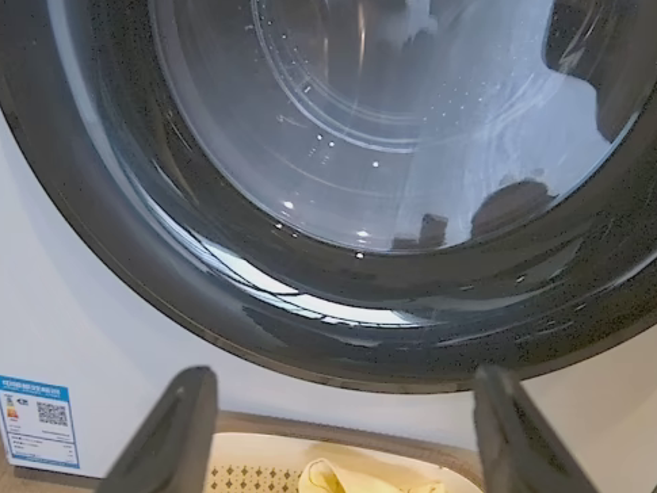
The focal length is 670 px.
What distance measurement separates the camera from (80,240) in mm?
484

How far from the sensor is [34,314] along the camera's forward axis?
1.732 feet

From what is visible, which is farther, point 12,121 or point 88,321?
point 88,321

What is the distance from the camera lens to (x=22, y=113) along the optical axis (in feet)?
1.326

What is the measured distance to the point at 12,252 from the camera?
49.7 centimetres

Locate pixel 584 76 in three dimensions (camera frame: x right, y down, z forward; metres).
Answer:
(0.153, -0.101, 0.401)

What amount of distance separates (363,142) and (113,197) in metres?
0.165

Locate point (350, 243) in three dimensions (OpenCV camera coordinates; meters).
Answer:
(0.014, -0.001, 0.465)

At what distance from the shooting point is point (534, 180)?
42.6cm

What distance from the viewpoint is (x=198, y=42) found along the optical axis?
41.7 centimetres

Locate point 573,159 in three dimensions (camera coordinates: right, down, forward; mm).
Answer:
(152, -54, 414)

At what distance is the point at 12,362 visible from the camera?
560 mm

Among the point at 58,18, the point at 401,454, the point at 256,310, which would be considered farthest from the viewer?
the point at 401,454

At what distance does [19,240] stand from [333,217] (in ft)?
0.758

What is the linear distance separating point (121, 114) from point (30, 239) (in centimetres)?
13.7

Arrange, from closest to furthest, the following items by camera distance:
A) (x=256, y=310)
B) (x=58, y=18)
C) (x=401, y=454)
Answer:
(x=58, y=18) → (x=256, y=310) → (x=401, y=454)

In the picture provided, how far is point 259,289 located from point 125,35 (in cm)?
17.9

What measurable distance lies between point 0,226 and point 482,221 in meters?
0.341

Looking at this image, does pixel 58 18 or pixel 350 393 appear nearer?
pixel 58 18

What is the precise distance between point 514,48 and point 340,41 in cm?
10.5

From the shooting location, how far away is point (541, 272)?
43.3 cm

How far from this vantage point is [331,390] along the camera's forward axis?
21.29 inches

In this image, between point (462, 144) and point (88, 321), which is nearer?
point (462, 144)
